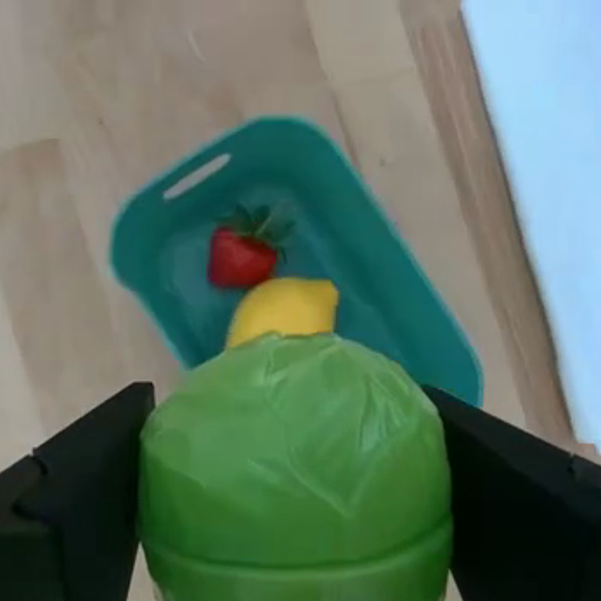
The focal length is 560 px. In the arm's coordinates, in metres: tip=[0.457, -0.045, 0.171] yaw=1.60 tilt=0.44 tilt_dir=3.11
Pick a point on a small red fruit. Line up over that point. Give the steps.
Small red fruit: pixel (246, 252)
Going straight down, the gripper lands at: (290, 415)
Gap right in the picture ≈ -0.003 m
Gap up in the picture ≈ 0.060 m
Picture right, in the arm's axes = (cos(yaw), sin(yaw)) = (cos(1.60), sin(1.60)) = (-0.029, 1.000)
Picture up, in the arm's axes = (-sin(yaw), cos(yaw)) = (-1.000, -0.029)
Move = gap right × picture right + gap up × picture up = -0.003 × (-0.029, 1.000) + 0.060 × (-1.000, -0.029) = (-0.060, -0.005) m
New position = tip + move = (0.457, -0.045) + (-0.060, -0.005) = (0.397, -0.050) m
Distance to move = √((-0.060)² + (-0.005)²) = 0.060 m
Lined up already (within 0.02 m)? 0.060 ≥ 0.02, so no
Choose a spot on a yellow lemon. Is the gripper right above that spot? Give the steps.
Yellow lemon: pixel (290, 305)
Going straight down, the gripper lands at: (290, 415)
Gap right in the picture ≈ 0.015 m
Gap up in the picture ≈ 0.036 m
Picture right, in the arm's axes = (cos(yaw), sin(yaw)) = (cos(1.60), sin(1.60)) = (-0.029, 1.000)
Picture up, in the arm's axes = (-sin(yaw), cos(yaw)) = (-1.000, -0.029)
Move = gap right × picture right + gap up × picture up = 0.015 × (-0.029, 1.000) + 0.036 × (-1.000, -0.029) = (-0.036, 0.014) m
New position = tip + move = (0.457, -0.045) + (-0.036, 0.014) = (0.421, -0.031) m
Distance to move = √((-0.036)² + 0.014²) = 0.039 m
Lined up (within 0.02 m)? 0.039 ≥ 0.02, so no
